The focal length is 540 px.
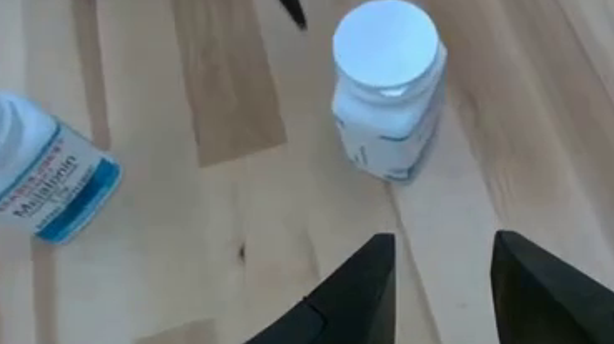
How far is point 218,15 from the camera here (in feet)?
1.05

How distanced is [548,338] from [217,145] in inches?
9.18

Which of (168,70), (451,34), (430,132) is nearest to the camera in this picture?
(430,132)

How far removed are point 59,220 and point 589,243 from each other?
0.804ft

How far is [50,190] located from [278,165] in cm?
10.0

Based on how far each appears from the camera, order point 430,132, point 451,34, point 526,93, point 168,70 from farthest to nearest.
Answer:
1. point 168,70
2. point 451,34
3. point 526,93
4. point 430,132

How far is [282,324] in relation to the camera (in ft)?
0.22

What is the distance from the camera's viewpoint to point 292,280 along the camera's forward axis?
0.25m

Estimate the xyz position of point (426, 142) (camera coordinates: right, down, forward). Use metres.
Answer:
(0.057, -0.014, 0.248)

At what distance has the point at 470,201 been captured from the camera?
0.25 meters

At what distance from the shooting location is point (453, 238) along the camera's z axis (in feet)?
0.81

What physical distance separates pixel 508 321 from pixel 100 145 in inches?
10.15

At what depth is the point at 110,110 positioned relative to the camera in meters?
0.31

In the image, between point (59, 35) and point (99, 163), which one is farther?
point (59, 35)

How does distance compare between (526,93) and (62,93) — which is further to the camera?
(62,93)

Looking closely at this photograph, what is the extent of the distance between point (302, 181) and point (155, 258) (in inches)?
3.07

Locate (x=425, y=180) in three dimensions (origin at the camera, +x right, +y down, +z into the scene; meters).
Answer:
(0.058, 0.004, 0.259)

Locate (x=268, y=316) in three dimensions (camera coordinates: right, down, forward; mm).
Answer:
(-16, 65, 249)

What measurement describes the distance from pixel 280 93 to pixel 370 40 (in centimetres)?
10.3

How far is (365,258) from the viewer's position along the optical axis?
0.09 m

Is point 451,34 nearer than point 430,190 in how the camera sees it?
No

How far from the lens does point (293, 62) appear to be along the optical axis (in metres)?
0.30

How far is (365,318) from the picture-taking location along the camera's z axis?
68 millimetres
